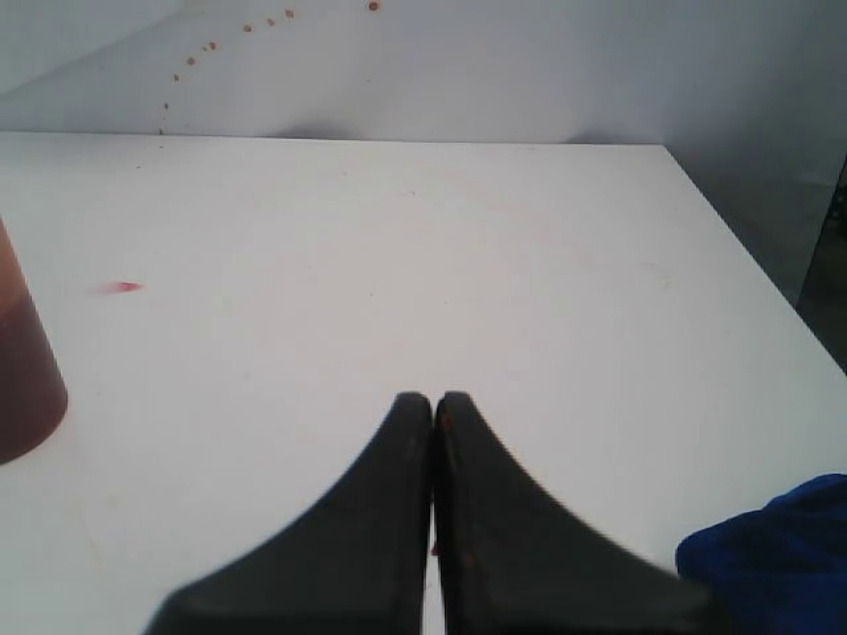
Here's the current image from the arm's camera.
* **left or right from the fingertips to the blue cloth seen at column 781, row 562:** right
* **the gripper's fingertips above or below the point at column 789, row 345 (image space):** below
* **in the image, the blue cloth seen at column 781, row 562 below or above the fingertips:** below
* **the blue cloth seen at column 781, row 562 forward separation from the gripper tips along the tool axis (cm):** 13
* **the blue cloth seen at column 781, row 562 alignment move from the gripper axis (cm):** 16 right, 14 down
